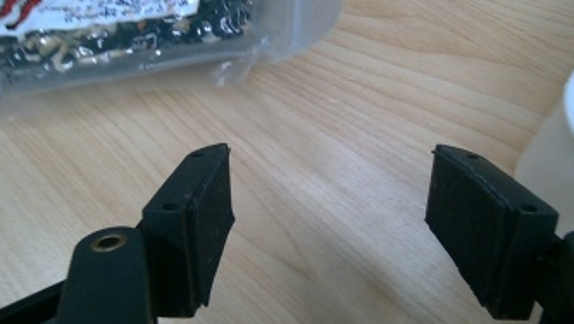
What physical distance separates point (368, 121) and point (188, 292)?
109 mm

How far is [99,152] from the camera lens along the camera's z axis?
160 millimetres

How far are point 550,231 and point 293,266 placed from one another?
83 millimetres

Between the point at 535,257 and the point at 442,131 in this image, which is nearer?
the point at 535,257

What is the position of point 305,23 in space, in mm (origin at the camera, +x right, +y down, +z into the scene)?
(10, -71, 190)

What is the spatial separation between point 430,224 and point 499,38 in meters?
0.12

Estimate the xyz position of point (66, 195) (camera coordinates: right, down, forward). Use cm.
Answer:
(-8.8, 1.3, 15.1)

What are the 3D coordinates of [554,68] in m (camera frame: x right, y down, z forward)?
(0.122, -0.043, 0.167)

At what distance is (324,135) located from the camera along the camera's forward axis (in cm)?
15.7

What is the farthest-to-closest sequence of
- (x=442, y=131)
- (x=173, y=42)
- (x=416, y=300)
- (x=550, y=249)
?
(x=173, y=42), (x=442, y=131), (x=416, y=300), (x=550, y=249)

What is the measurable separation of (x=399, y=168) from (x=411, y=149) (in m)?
0.01

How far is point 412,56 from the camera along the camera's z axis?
0.17 meters

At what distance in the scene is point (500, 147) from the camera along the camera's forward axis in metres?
0.15

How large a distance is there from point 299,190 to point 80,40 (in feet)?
0.41

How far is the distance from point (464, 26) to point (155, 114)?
0.15 meters

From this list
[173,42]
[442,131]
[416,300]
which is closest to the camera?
[416,300]

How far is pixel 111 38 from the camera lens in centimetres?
17.6

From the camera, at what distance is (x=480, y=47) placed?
0.17 meters

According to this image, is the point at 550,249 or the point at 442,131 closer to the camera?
the point at 550,249

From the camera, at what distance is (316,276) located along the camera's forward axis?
0.426 ft

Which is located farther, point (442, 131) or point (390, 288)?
point (442, 131)

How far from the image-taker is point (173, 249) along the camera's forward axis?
7.2cm

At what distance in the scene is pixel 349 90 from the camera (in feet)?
0.55
